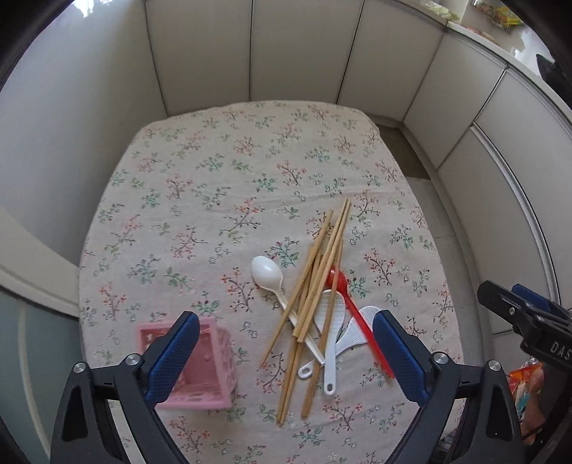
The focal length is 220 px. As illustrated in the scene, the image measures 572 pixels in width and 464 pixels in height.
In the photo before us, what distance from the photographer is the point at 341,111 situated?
18.03 inches

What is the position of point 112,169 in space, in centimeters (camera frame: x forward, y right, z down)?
(45.8, -50.9, -23.7)

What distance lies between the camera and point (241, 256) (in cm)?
29.2

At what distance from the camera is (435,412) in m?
0.04

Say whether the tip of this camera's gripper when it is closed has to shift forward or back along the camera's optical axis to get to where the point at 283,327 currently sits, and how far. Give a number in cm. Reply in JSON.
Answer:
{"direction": "forward", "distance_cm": 13.2}

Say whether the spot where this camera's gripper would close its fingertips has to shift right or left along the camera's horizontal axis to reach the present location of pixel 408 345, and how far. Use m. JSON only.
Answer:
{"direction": "right", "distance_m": 0.051}

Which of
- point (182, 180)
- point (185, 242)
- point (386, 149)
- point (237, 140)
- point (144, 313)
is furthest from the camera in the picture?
point (386, 149)

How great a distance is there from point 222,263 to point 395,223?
282 millimetres

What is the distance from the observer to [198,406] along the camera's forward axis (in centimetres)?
13.3

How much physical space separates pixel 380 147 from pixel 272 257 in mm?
351

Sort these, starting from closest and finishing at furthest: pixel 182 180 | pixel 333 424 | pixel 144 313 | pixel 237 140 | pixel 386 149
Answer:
pixel 333 424 < pixel 144 313 < pixel 182 180 < pixel 237 140 < pixel 386 149

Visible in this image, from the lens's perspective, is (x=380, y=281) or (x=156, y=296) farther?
(x=380, y=281)

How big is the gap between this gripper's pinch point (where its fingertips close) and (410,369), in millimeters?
80

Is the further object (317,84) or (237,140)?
(317,84)

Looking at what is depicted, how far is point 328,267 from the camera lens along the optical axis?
28.8 cm

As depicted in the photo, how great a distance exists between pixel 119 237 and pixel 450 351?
1.877ft

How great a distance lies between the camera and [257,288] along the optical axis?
279 mm

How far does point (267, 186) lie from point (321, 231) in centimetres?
12.0

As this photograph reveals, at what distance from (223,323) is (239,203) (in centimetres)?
17.9

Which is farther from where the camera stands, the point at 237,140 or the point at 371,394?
the point at 237,140

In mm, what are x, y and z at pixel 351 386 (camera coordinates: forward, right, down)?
(237, 82, 175)

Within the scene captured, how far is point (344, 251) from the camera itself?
1.017ft

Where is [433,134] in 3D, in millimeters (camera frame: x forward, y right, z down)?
(736, 665, -530)

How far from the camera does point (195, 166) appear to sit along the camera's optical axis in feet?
1.16

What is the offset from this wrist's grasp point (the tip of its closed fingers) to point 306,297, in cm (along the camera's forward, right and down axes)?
(13.9, 2.5, 2.4)

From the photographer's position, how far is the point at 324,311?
0.27 meters

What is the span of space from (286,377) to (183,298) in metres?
0.16
